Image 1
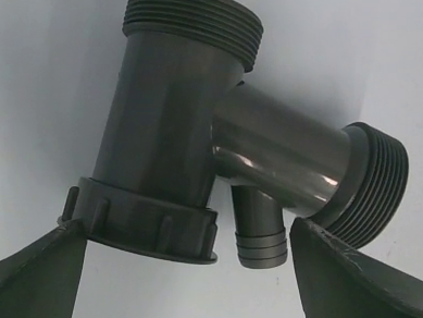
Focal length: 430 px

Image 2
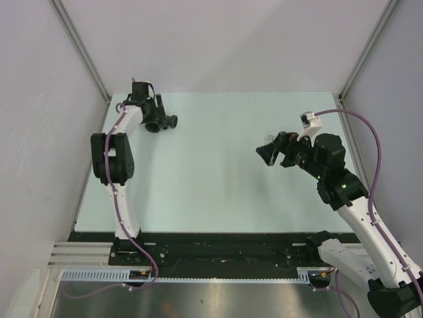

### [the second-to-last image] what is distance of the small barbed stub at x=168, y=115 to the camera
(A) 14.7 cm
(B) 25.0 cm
(A)

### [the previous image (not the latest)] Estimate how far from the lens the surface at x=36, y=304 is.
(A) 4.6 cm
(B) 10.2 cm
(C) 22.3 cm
(B)

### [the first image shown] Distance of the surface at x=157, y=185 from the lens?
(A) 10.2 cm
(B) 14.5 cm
(B)

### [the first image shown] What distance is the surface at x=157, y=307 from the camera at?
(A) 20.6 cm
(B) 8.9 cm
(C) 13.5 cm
(A)

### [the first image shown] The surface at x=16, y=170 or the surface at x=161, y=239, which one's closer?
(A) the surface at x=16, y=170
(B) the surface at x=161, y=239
(B)

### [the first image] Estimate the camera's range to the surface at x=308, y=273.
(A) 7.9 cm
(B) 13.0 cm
(B)

